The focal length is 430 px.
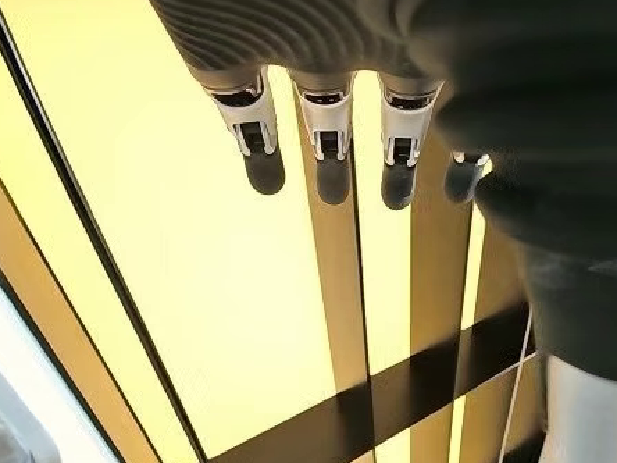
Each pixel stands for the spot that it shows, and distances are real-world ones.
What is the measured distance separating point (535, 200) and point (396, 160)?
0.11 m

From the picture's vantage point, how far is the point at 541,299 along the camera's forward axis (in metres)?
0.07

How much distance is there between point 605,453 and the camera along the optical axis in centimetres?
7.4

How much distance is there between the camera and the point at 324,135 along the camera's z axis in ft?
0.53

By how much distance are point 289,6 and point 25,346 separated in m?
0.37

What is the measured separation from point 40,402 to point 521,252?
0.40 meters

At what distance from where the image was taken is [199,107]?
22.32 inches

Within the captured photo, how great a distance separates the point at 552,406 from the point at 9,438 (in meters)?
0.36

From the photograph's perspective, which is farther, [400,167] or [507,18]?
[400,167]

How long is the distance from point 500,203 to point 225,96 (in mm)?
77

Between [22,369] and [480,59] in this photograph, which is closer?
[480,59]

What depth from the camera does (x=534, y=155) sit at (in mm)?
59

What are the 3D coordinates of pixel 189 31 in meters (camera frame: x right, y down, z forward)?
(-0.021, -0.035, 0.086)

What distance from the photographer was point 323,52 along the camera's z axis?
84 mm

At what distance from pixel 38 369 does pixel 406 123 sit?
35.2 centimetres

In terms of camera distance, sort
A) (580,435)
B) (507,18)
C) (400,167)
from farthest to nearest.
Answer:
(400,167) > (580,435) > (507,18)

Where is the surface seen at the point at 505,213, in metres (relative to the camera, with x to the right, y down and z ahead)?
(0.031, -0.003, 0.067)

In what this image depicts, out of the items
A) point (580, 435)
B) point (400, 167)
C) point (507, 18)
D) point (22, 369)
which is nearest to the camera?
point (507, 18)

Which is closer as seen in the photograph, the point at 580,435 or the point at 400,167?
the point at 580,435

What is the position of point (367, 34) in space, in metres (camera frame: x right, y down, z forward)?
(0.010, -0.033, 0.078)

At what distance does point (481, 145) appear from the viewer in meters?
0.07

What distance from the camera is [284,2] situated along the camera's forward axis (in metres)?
0.07

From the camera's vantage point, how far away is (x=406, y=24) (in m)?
0.06
